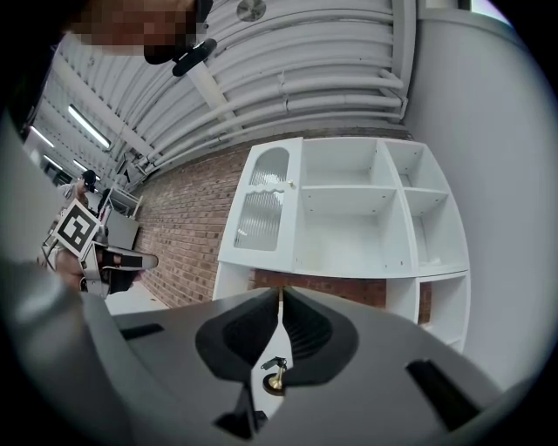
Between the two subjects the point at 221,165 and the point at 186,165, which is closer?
the point at 221,165

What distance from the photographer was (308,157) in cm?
71.2

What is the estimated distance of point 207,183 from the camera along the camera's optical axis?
1.256m

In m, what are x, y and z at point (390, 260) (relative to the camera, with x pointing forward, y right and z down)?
(0.437, 0.453, 0.167)

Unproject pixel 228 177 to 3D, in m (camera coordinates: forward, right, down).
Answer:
(1.177, -0.502, -0.419)

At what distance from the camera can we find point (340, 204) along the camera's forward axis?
57.2 centimetres

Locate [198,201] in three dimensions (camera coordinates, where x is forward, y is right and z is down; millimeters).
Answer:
(1183, -831, -191)

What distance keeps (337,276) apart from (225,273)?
0.431 metres

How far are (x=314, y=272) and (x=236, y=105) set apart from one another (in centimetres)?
142.4

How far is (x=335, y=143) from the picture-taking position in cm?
60.1

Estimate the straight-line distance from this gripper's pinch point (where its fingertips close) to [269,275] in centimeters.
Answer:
67.0

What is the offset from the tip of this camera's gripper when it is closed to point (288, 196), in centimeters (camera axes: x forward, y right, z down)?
(39.0, 3.5, -14.6)

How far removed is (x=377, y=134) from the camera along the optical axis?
91.6cm

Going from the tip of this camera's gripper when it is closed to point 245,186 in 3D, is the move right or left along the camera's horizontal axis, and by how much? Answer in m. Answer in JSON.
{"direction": "left", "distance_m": 0.159}

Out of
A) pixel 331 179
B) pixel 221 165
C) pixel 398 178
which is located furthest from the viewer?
pixel 221 165

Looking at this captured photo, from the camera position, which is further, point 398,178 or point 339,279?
point 339,279

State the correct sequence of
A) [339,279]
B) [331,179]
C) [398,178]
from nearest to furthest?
[398,178] < [339,279] < [331,179]

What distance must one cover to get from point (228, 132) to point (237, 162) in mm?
453

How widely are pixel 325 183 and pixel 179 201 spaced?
157.9 cm

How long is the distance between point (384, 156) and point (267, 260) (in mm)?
680

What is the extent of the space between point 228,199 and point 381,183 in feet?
3.495

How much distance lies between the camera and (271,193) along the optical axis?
53.1 cm

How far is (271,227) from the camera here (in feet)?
1.546

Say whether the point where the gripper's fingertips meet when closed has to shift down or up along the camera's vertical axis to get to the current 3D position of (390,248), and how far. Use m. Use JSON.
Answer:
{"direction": "down", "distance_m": 0.065}

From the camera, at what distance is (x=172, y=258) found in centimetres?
100.7

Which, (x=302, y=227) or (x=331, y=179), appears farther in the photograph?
(x=331, y=179)

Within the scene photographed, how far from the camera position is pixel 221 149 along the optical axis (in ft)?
4.881
